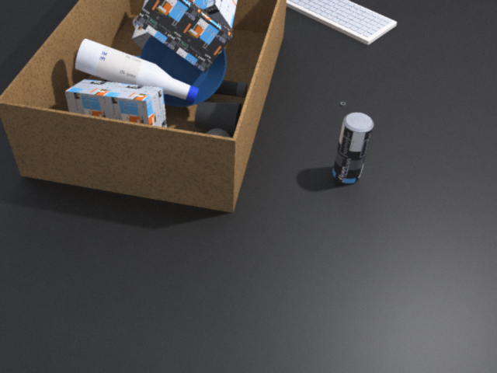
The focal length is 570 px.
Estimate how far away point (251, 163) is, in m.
1.091
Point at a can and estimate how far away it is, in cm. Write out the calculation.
Location: (352, 147)
Endpoints: (337, 144), (366, 151)
Span in pixels = √((366 - 337)² + (151 - 144)²) = 30 px
True span ≈ 5.2 cm
Depth = focal length × true span / span in pixels = 570 × 5.2 / 30 = 98.8 cm
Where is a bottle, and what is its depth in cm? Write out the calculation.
Location: (129, 70)
Endpoints: (77, 52), (196, 95)
Span in pixels = √((196 - 77)² + (95 - 52)²) = 127 px
True span ≈ 23.1 cm
Depth = focal length × true span / span in pixels = 570 × 23.1 / 127 = 103.7 cm
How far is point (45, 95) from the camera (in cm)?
107.2
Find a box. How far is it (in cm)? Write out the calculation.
Location: (185, 30)
Endpoints: (169, 47), (198, 7)
Span in pixels = √((198 - 169)² + (47 - 7)²) = 49 px
True span ≈ 9.2 cm
Depth = focal length × true span / span in pixels = 570 × 9.2 / 49 = 107.0 cm
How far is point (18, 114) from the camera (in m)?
0.930
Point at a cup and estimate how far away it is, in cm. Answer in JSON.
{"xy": [217, 116], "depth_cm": 108.6}
